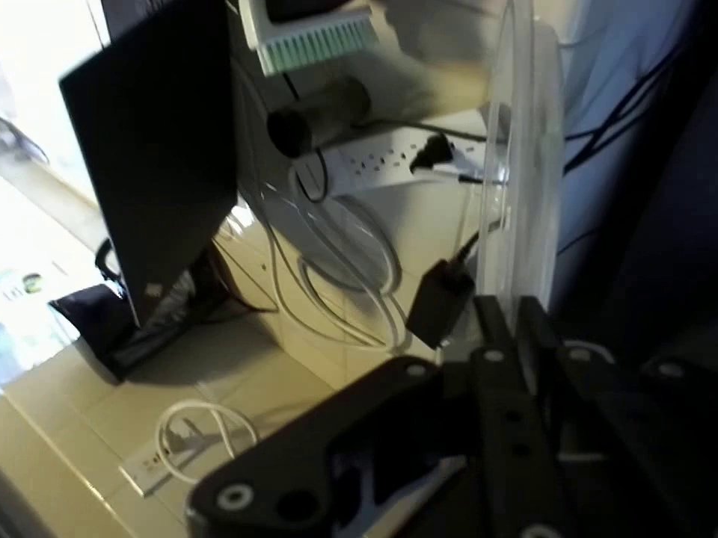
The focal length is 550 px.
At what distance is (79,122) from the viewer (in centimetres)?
43.2

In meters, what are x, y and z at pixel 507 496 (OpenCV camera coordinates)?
(0.020, 0.031, 0.074)

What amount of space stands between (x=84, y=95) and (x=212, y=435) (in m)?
0.614

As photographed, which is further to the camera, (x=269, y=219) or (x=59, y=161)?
(x=59, y=161)

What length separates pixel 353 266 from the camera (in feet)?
2.226

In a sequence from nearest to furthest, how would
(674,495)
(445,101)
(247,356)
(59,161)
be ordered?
(674,495), (445,101), (247,356), (59,161)

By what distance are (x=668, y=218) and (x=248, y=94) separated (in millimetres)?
528

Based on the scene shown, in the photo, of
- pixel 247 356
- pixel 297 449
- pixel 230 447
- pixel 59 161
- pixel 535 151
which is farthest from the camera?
pixel 59 161

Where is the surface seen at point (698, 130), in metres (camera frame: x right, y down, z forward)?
(0.373, -0.153, 0.578)

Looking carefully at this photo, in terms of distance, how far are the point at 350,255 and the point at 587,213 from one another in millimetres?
302

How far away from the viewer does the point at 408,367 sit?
0.389ft

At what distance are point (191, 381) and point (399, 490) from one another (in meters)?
0.912

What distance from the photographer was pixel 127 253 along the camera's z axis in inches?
21.94

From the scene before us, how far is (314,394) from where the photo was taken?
950 mm

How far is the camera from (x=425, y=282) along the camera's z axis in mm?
559

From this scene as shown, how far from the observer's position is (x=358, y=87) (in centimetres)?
51.2

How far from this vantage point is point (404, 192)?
1.807 feet

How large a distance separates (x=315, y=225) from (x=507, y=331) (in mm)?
564

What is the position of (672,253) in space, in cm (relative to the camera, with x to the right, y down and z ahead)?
(40.3, -2.0, 67.7)

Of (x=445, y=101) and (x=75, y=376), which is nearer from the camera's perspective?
(x=445, y=101)

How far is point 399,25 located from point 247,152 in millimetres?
315

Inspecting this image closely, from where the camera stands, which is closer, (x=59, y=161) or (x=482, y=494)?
(x=482, y=494)

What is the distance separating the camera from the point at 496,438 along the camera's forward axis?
0.089 m
